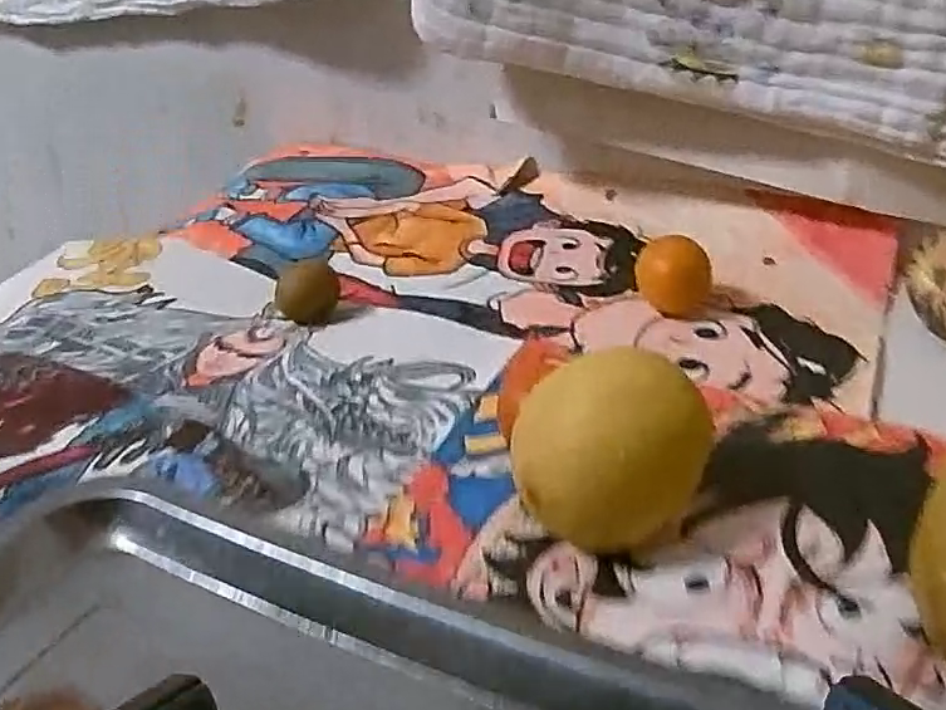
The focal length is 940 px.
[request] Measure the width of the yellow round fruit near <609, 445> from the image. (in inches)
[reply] About 2.2 in, judging by the image.
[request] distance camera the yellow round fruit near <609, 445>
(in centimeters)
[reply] Depth: 25.4 cm.
